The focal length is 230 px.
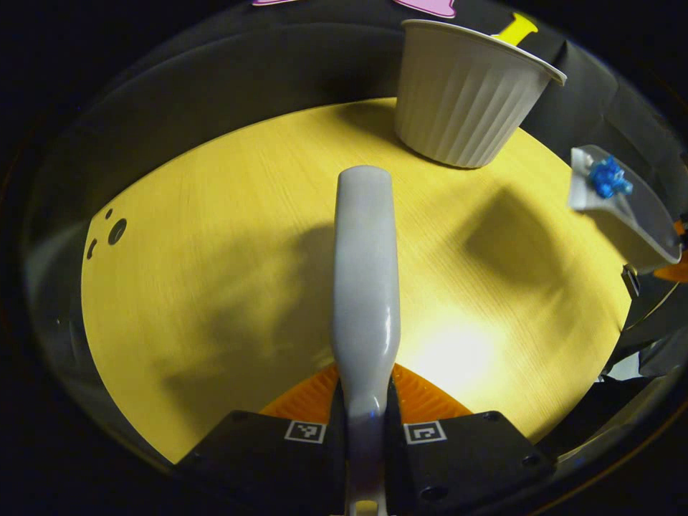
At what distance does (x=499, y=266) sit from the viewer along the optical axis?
0.671 ft

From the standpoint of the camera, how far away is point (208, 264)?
21.8 cm

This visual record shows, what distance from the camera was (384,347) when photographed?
93 millimetres

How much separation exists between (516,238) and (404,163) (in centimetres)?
18.3

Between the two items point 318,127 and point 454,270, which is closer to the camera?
point 454,270

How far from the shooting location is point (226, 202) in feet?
0.846

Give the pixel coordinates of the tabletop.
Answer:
[117,231]

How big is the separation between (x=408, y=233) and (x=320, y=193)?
0.366ft

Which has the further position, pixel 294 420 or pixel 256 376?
pixel 256 376

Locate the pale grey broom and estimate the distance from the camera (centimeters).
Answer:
(365, 287), 10.5 centimeters

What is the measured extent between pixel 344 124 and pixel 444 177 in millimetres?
198

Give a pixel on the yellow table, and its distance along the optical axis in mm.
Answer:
[210,272], 213 mm

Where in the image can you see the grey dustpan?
[626,222]

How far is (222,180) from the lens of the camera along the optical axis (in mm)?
279

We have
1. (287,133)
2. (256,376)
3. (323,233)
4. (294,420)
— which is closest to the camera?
(294,420)

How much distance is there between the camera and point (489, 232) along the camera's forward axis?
22.4cm

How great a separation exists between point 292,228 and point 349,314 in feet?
0.515

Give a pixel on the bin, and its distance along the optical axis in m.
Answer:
(468,100), 0.163 m

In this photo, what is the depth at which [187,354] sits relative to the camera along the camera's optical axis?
0.174 meters

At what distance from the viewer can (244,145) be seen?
312 mm

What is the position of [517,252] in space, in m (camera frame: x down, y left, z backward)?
(-0.008, -0.200, -0.211)

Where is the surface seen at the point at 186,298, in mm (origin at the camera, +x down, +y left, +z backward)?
(47, 170, -200)
